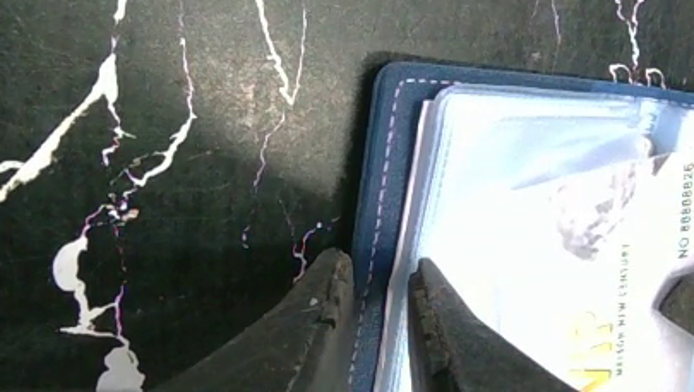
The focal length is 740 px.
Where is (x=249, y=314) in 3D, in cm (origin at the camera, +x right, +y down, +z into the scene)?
(-1.9, 2.3, 14.8)

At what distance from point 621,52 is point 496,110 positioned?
47mm

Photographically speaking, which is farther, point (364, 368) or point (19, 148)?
point (364, 368)

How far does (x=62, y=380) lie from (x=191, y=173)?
43 mm

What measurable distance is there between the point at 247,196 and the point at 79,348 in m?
0.040

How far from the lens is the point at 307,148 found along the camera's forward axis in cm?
14.1

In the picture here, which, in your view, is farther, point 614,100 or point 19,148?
point 614,100

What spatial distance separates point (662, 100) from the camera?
0.176m

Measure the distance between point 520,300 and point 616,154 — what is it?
0.129 ft

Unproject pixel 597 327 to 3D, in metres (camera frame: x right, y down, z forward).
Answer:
(0.061, 0.032, 0.176)

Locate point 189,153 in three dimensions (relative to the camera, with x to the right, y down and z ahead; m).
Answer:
(-0.027, -0.007, 0.130)

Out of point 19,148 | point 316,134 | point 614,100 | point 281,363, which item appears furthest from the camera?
point 614,100

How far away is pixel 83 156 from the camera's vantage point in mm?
122

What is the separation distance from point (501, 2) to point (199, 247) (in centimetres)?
7.8

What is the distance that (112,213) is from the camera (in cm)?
12.8

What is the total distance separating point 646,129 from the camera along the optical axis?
168mm

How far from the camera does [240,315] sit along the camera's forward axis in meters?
0.148

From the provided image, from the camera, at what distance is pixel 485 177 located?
0.151m

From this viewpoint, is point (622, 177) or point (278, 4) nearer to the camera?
point (278, 4)

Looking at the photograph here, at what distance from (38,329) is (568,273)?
0.110 metres

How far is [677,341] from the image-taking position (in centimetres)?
18.6

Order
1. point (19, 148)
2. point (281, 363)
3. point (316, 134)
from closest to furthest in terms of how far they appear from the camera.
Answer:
point (281, 363) < point (19, 148) < point (316, 134)

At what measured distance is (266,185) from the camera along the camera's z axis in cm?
14.0
